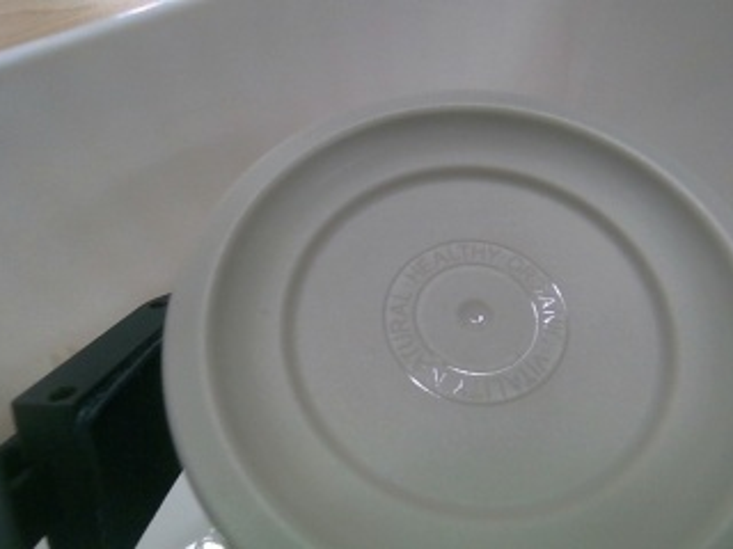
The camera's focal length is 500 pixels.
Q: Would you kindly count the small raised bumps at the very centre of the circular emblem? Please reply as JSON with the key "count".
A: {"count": 1}
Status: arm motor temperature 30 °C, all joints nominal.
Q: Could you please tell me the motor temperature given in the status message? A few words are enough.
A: 30 °C
Q: Need the closer of the point at [234, 154] and the round white lid located at [489, 332] to the camera. Answer in a sentence.
A: I'd say the round white lid located at [489, 332].
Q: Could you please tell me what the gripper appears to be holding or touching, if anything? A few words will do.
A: A round, pale plastic item
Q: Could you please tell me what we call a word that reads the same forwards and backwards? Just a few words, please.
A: A palindrome
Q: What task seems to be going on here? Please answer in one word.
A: Grasping
